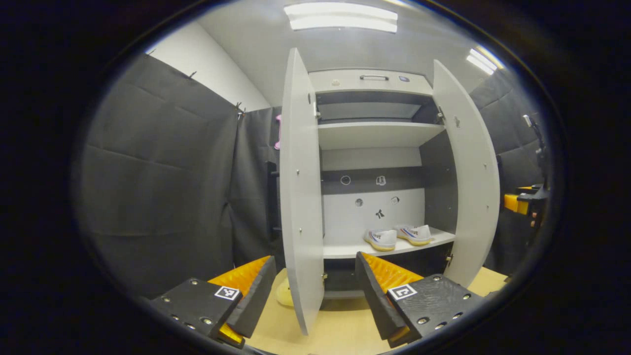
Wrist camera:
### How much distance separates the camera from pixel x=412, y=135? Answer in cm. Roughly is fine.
The depth is 55 centimeters.

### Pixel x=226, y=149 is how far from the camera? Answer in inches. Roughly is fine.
Looks like 40 inches.

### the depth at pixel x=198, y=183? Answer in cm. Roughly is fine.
76 centimeters, roughly.

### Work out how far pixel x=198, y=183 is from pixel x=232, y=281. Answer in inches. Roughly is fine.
Around 36 inches.

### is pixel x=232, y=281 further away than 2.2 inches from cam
Yes

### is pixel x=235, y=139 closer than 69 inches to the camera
Yes

